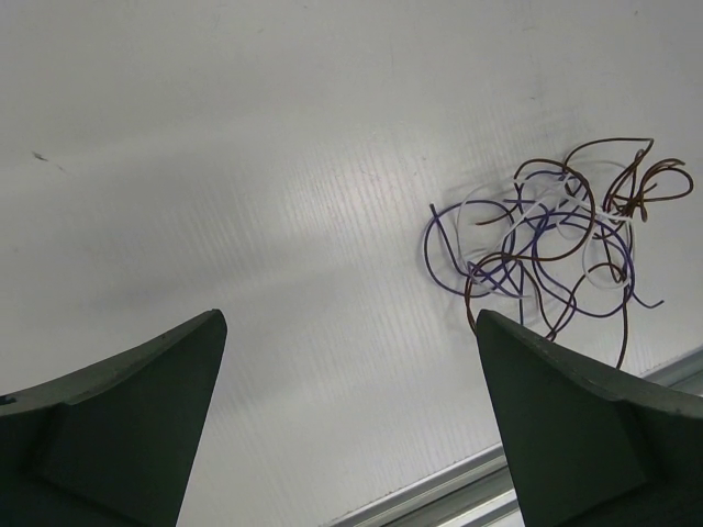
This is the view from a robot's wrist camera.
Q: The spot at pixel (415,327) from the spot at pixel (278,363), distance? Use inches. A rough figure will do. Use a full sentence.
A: The distance of the spot at pixel (415,327) from the spot at pixel (278,363) is about 4 in.
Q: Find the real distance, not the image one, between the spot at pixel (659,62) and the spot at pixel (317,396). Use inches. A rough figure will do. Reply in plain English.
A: Straight-line distance, the spot at pixel (659,62) to the spot at pixel (317,396): 13 in.
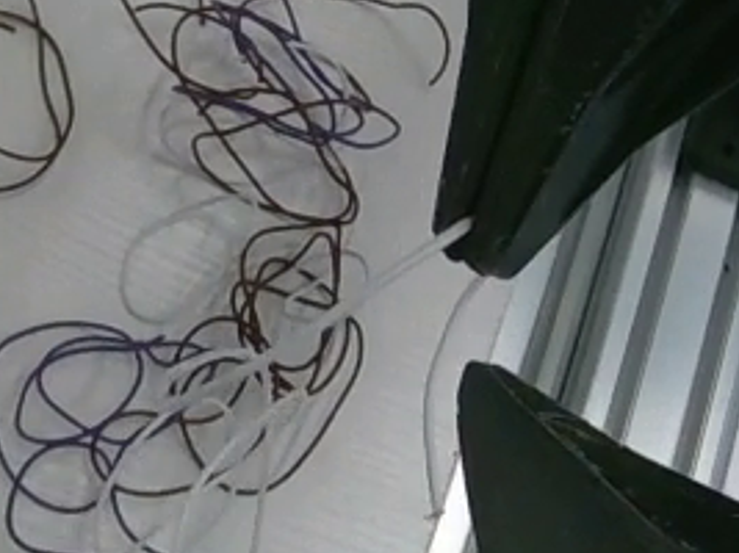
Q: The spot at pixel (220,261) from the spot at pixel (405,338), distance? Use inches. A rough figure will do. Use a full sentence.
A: The distance of the spot at pixel (220,261) from the spot at pixel (405,338) is about 3 in.
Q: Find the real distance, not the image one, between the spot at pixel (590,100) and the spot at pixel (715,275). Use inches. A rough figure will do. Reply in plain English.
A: Straight-line distance, the spot at pixel (590,100) to the spot at pixel (715,275): 14 in.
